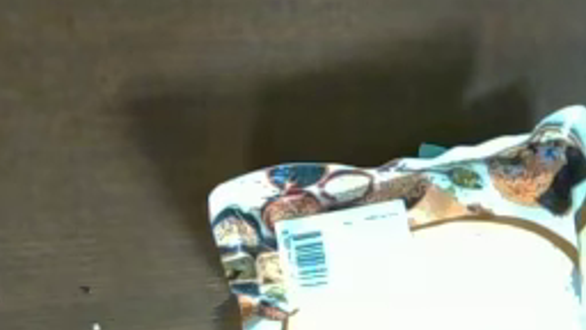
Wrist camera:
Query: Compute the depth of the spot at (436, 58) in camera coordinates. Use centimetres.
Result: The depth is 32.4 centimetres.
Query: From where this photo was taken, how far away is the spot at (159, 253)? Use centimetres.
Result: 30.4 centimetres, roughly.
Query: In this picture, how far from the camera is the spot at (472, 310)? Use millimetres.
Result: Approximately 301 millimetres.
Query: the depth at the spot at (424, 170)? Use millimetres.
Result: Depth: 287 millimetres.
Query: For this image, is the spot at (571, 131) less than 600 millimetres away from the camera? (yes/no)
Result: yes
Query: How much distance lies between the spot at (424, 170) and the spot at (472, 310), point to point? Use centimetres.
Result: Estimated: 6.0 centimetres.
